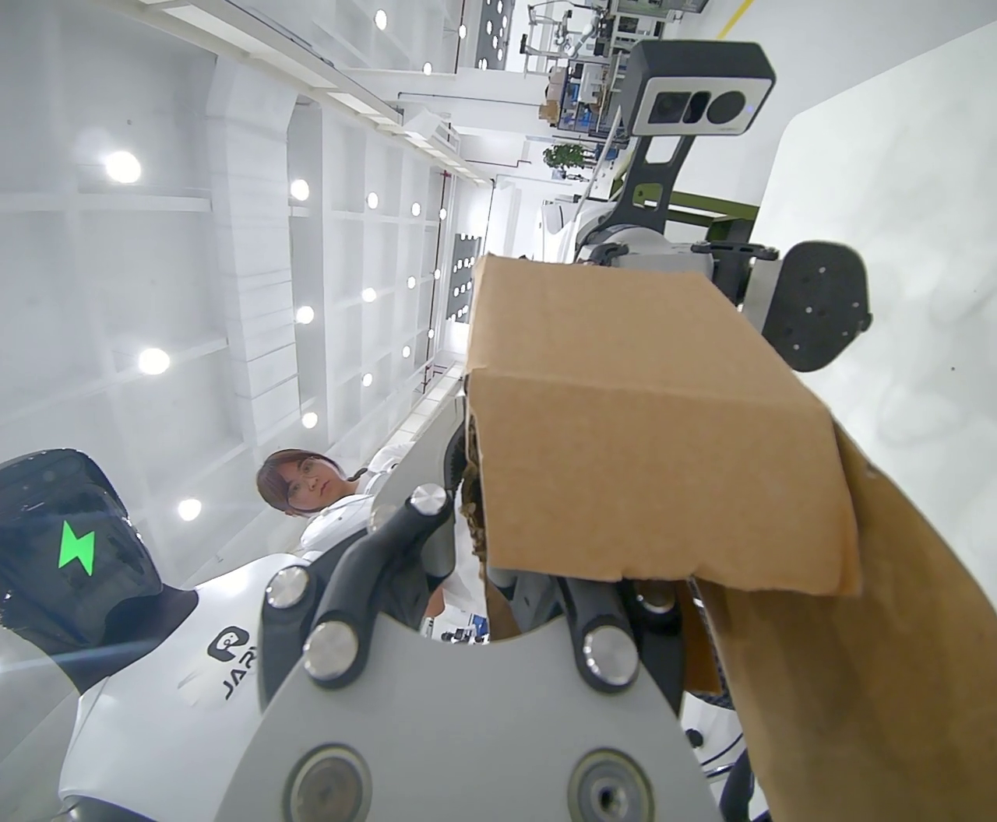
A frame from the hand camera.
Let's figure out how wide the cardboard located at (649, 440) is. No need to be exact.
7 centimetres
